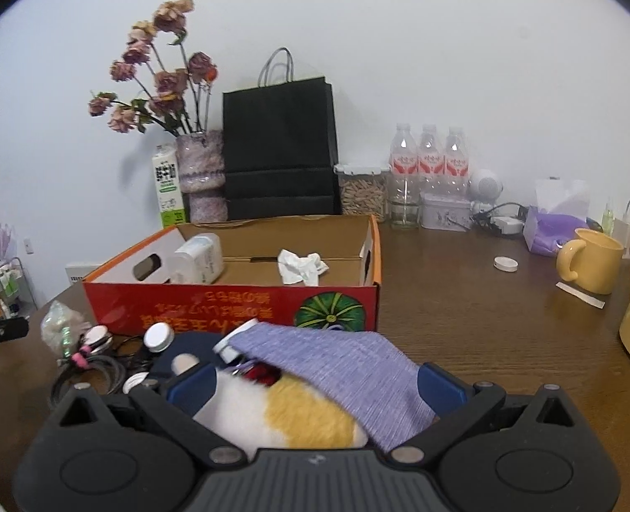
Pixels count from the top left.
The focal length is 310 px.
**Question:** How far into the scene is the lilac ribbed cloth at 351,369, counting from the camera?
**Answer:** The camera is separated from the lilac ribbed cloth at 351,369 by 0.169 m.

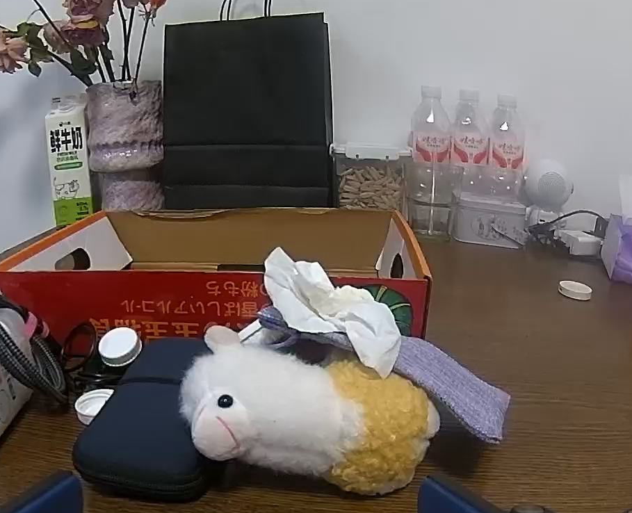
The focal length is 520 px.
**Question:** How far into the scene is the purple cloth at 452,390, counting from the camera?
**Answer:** The camera is separated from the purple cloth at 452,390 by 0.242 m.

